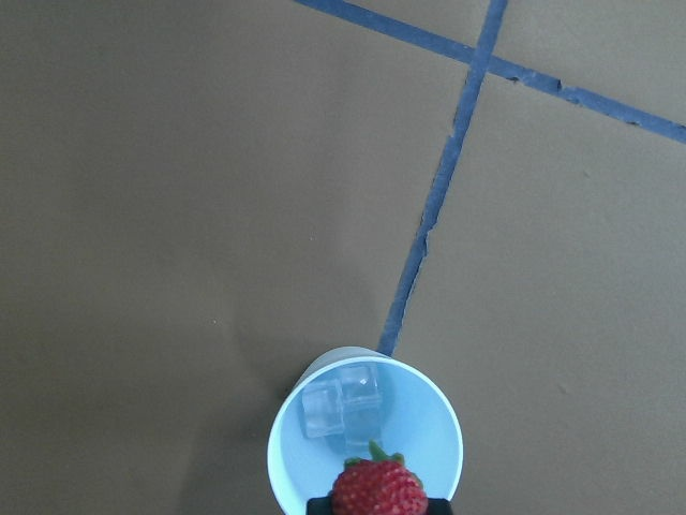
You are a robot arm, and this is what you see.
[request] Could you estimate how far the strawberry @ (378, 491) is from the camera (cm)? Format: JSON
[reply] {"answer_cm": 14.7}
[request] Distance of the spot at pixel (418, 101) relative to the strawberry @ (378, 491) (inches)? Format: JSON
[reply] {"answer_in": 8.3}
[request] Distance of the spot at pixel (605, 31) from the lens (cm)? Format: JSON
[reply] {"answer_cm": 29.1}
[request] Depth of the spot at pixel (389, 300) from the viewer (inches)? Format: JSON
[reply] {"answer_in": 11.2}
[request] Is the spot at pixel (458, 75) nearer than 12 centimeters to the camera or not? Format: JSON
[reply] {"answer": false}
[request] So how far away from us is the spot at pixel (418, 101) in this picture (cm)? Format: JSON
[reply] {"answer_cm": 28.4}
